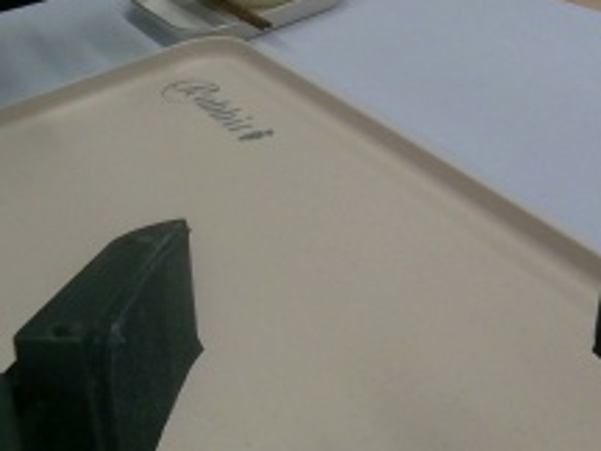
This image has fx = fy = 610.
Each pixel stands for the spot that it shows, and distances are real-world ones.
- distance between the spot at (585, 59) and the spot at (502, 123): 96 mm.
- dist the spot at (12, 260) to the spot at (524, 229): 231 mm.
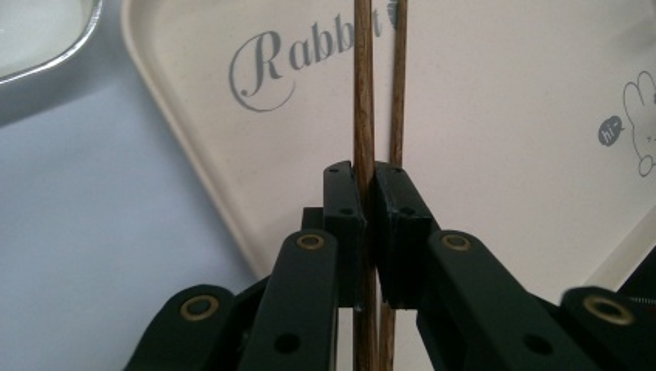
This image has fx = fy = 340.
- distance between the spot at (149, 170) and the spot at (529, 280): 221 mm.
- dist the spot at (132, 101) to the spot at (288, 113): 62 mm.
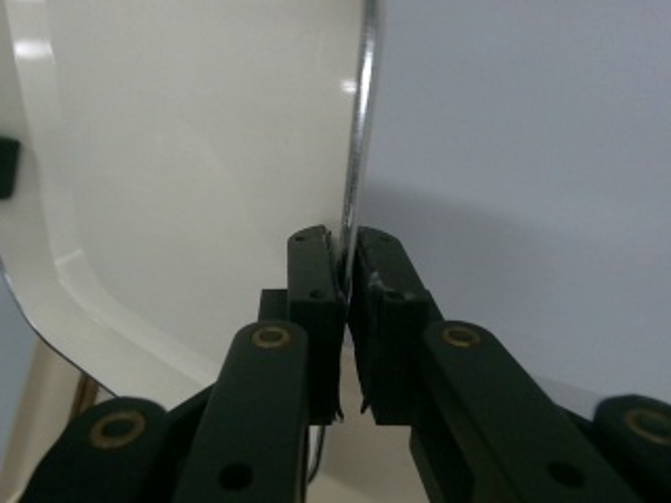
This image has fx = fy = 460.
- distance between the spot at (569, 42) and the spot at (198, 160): 162 mm.
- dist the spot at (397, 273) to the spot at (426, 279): 119 mm.
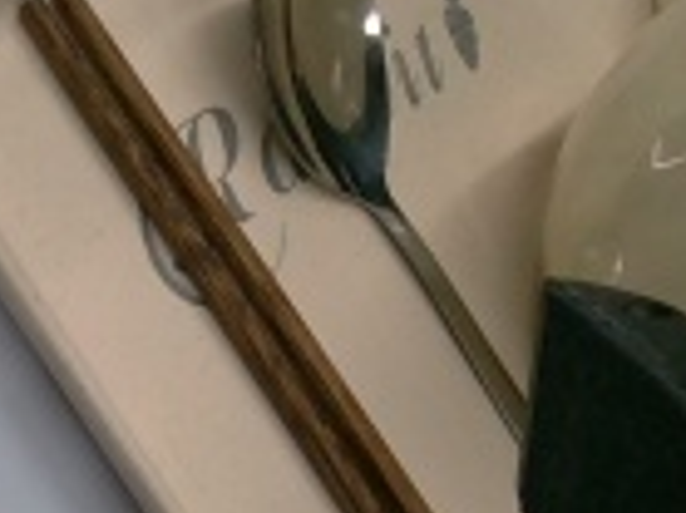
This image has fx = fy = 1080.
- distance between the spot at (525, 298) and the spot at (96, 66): 100 mm.
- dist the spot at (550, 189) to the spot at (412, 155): 38 mm.
